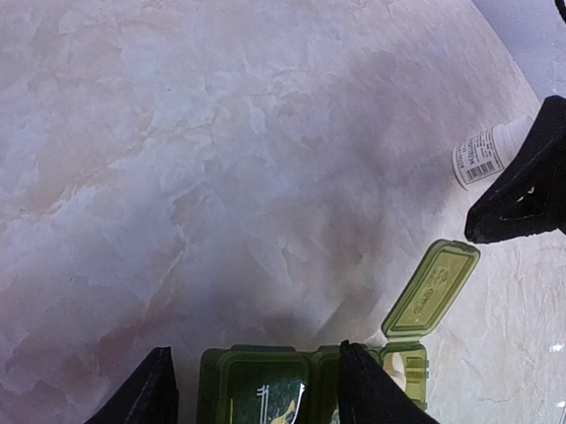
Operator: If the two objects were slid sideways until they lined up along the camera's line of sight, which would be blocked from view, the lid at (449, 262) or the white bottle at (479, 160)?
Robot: the white bottle
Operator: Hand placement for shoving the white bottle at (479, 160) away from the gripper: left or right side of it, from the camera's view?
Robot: left
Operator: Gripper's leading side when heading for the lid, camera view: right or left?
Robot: right
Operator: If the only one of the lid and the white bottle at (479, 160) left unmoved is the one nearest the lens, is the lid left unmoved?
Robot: yes
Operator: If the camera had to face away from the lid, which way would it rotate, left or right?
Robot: left
